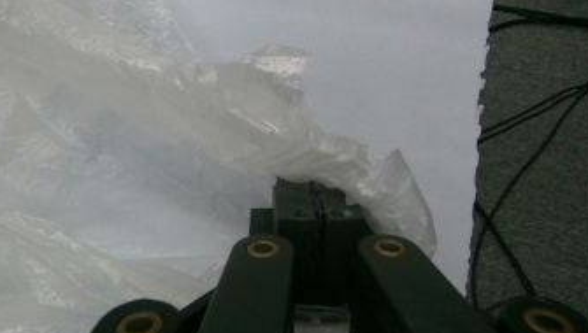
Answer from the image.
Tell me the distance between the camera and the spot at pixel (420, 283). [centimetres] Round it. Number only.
6
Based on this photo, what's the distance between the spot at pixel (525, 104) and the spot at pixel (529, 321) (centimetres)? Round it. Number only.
105
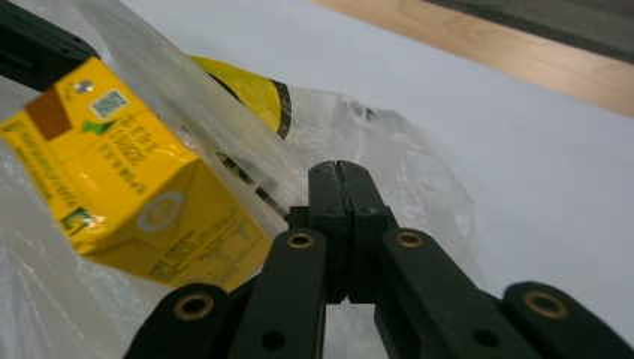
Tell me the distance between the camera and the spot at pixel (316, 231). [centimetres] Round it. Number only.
8
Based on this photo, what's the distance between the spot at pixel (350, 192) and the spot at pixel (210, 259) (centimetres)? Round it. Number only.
7
